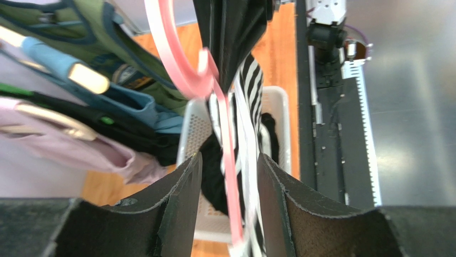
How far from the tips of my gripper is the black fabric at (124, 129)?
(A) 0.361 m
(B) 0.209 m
A
